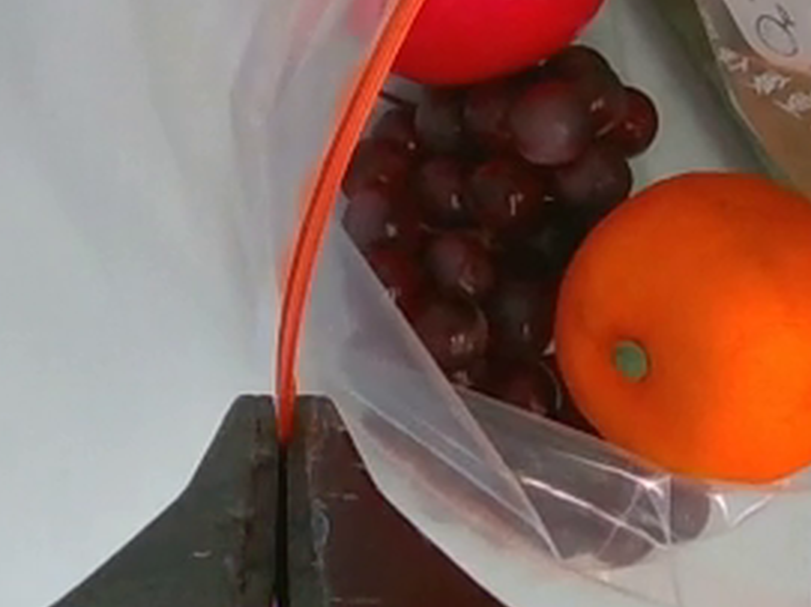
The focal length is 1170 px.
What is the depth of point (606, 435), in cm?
27.6
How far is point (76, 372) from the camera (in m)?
0.327
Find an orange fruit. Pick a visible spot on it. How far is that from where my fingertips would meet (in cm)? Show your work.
Where the fingertips would meet: at (273, 405), depth ≈ 14.9 cm
Orange fruit: at (716, 321), depth ≈ 24.5 cm
Forward = object depth - fingertip depth = 24.5 - 14.9 = 9.6 cm
Right of the fingertips ≈ 9.2 cm
Down from the fingertips ≈ -0.6 cm
Total distance = sqrt(forward^2 + right^2 + down^2) = sqrt(9.6^2 + 9.2^2 + (-0.6)^2) = 13.3 cm
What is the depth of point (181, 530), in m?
0.099
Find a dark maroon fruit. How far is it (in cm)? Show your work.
Pixel: (456, 258)
Opposite edges: (423, 255), (496, 273)
Size in pixels = sqrt((496 - 423)^2 + (273 - 255)^2) = 75 px
Actual size ≈ 1.8 cm
Depth = focal length * actual size / size in pixels = 1170 * 1.8 / 75 = 28.1 cm
